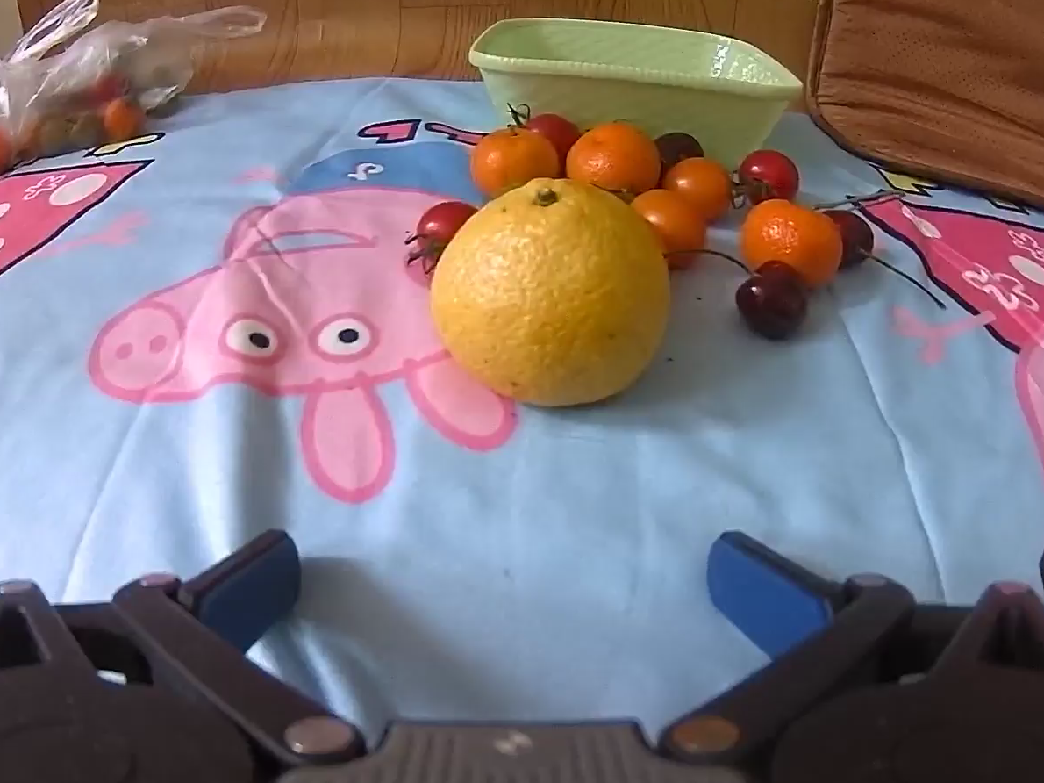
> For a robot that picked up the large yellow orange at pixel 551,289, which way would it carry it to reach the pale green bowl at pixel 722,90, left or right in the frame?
right
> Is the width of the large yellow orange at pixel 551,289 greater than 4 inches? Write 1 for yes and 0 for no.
0
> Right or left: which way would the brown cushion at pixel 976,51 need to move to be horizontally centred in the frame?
left
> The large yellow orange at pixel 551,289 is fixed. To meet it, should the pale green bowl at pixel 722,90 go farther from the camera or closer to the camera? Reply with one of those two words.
closer
